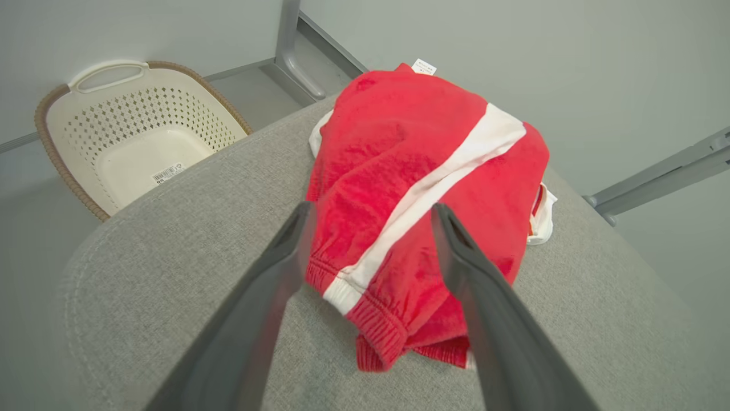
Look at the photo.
Quick one: depth of the red jacket at (372,209)?
16.3 cm
the grey floor at (246,97) further than 160 cm from cam
nope
How far off is the point at (475,248) from whoever took this picture?
8.4 cm
In three-dimensional space, how far apart are the red jacket at (372,209) and the grey floor at (246,97)?
62.7 cm
What's the length of the vector from the point at (616,28) to the point at (106,353)?
78.5 cm
What is the depth value of the point at (402,394)?
18.2 cm
From where the camera stands, is the point at (616,28) or the point at (106,353) closer?
the point at (106,353)
Measure the straight-line distance from the point at (447,388) to the point at (402,394).
3.4 cm
